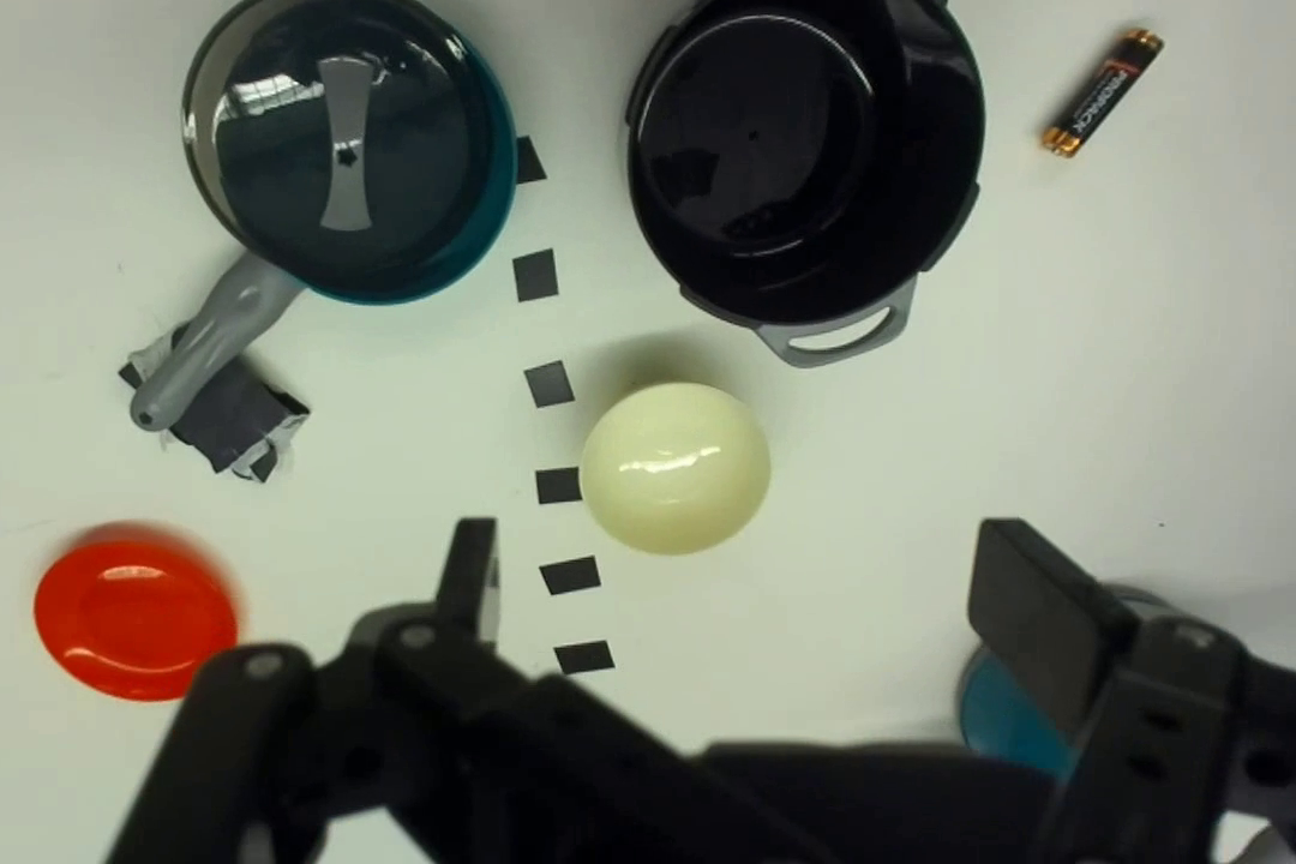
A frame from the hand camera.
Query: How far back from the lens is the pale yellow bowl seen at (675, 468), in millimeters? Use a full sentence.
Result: Seen from the camera, the pale yellow bowl seen at (675, 468) lies at a depth of 392 mm.
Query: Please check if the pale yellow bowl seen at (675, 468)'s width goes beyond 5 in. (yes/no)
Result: no
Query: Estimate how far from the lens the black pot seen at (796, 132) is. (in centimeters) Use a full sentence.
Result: From where the picture was taken, the black pot seen at (796, 132) is about 34.9 cm away.
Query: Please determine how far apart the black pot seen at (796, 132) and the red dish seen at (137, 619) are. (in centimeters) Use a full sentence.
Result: In the real scene, the black pot seen at (796, 132) and the red dish seen at (137, 619) are separated by 38.0 cm, point to point.
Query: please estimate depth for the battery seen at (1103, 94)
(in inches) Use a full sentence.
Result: Measured from the camera, the battery seen at (1103, 94) is 13.2 in away.
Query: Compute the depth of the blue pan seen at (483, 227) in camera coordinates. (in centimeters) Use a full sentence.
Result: The blue pan seen at (483, 227) is at a depth of 34.9 cm.
